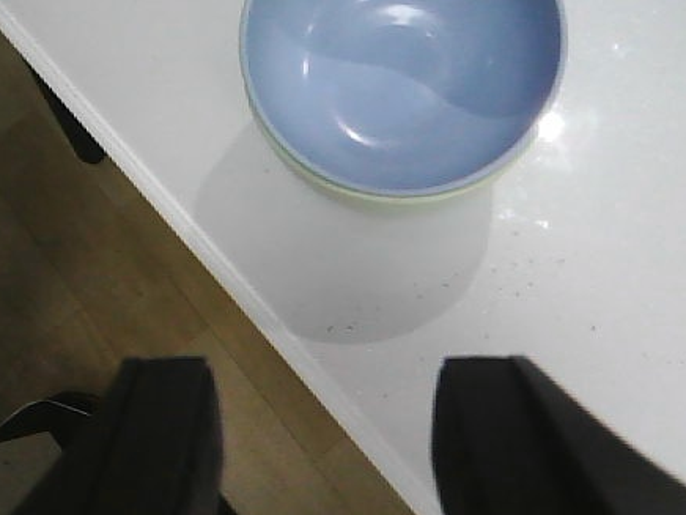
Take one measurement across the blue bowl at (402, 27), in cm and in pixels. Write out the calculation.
Actual span ≈ 13.3 cm
Opposite edges: (241, 42), (562, 42)
Apparent span = 562 − 241 = 321 px
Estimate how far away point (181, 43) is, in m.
0.416
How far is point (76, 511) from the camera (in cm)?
8.1
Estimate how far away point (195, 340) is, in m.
1.161
